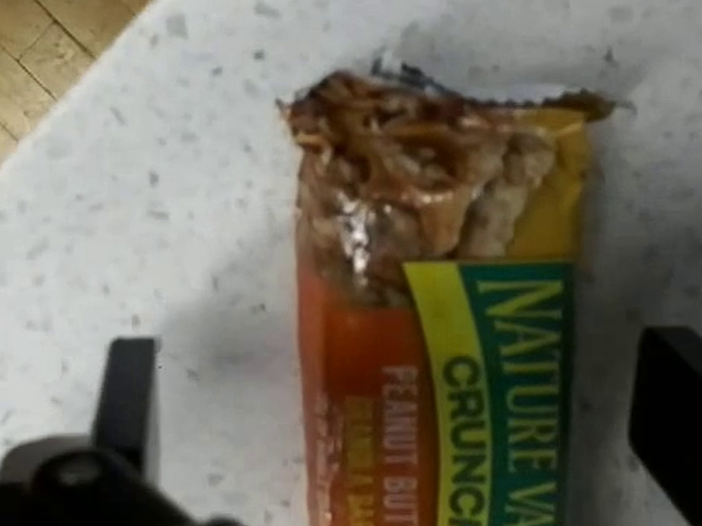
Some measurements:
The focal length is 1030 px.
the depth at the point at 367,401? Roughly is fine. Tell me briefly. About 16 centimetres from the camera.
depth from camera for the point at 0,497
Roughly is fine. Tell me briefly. Maybe 12 centimetres.
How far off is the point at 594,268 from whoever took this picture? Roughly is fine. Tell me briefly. 18 centimetres from the camera.
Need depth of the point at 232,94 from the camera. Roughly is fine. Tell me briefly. 17 centimetres, roughly.
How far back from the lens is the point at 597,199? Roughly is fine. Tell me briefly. Roughly 18 centimetres.
